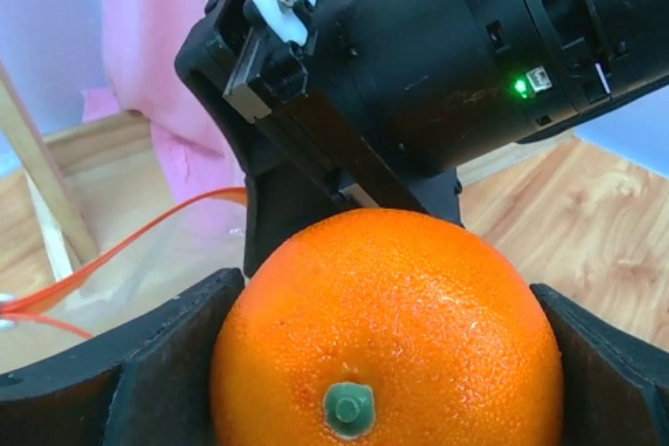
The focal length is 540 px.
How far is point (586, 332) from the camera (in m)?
0.108
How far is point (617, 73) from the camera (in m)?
0.126
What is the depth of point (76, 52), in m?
0.594
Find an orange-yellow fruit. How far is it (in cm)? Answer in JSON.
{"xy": [395, 302], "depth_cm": 9.7}
